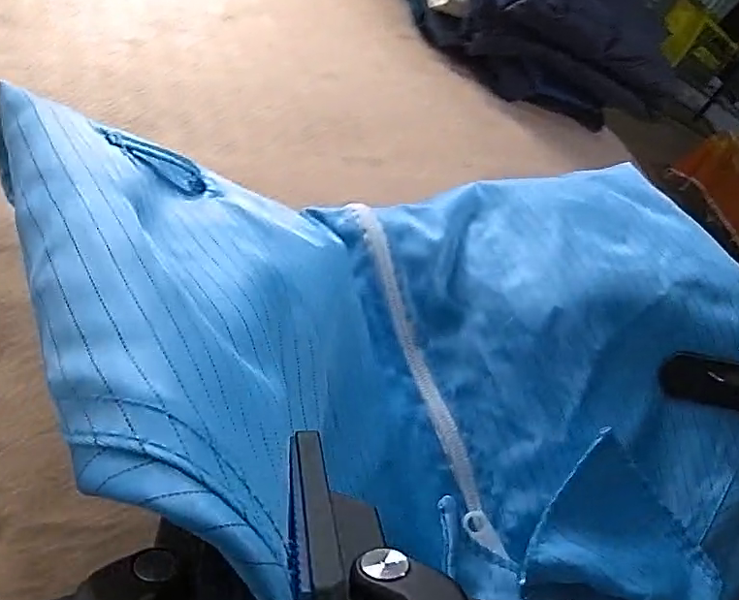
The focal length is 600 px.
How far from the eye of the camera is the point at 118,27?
1.120ft

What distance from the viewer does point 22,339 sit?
20.5 centimetres

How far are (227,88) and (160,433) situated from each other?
12.88 inches

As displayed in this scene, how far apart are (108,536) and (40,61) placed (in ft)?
0.878

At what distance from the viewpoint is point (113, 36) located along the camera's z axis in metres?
0.334

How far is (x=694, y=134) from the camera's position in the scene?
2.498 meters

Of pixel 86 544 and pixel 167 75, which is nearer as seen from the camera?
pixel 86 544

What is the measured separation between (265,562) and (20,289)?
19.4 cm

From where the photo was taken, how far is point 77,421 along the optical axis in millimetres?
71

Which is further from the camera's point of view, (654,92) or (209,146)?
(654,92)

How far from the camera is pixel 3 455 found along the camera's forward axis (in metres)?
0.176

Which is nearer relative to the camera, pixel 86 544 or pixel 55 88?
pixel 86 544

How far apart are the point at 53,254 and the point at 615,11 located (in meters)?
0.629

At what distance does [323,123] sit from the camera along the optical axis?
0.384 metres

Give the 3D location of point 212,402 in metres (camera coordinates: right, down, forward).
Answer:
(-0.022, 0.015, 0.083)

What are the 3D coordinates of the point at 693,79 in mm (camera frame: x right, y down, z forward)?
(1421, -908, 2159)

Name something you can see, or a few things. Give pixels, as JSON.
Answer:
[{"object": "blue zip-front garment", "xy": [224, 325]}]

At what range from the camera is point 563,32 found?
0.504 metres
